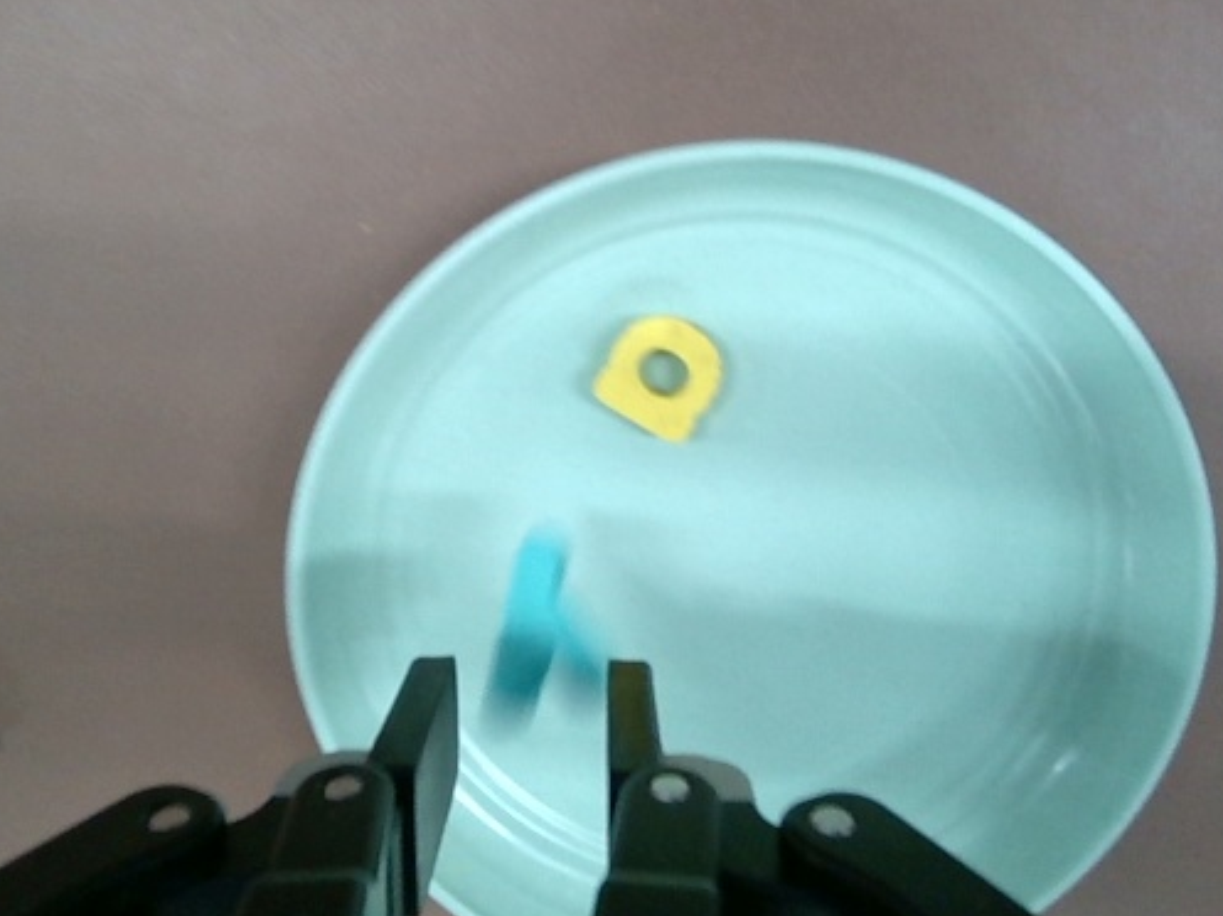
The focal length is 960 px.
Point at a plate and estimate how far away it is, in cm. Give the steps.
Pixel: (911, 579)
Endpoints: (290, 586), (1208, 491)
Apparent size = √((1208 − 290)² + (586 − 491)²) = 923 px
Actual size ≈ 19.3 cm
Distance from the camera = focal length × actual size ÷ apparent size = 960 × 19.3 ÷ 923 = 20.1 cm
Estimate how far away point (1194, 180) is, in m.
0.209
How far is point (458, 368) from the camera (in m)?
0.211
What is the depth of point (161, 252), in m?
0.221
